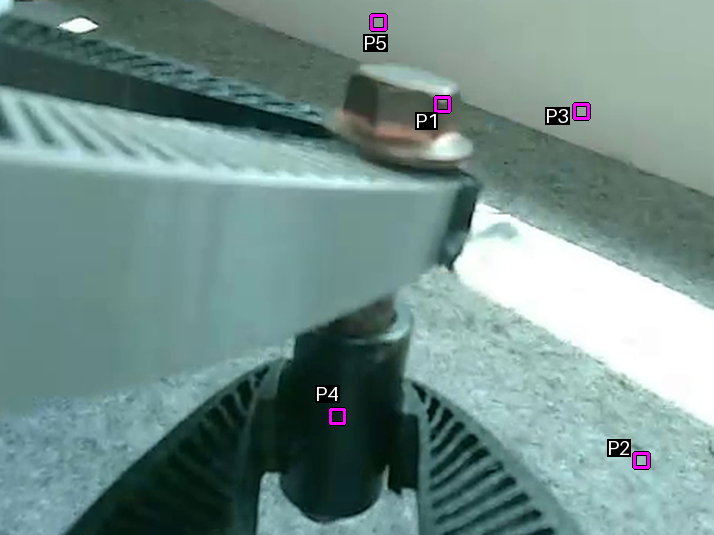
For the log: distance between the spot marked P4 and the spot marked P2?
about 8.1 inches

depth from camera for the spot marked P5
about 22.5 inches

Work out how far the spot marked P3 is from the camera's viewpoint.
about 19.2 inches

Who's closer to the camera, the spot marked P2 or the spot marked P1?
the spot marked P1

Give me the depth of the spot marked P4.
about 4.2 inches

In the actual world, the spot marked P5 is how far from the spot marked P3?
about 7.4 inches

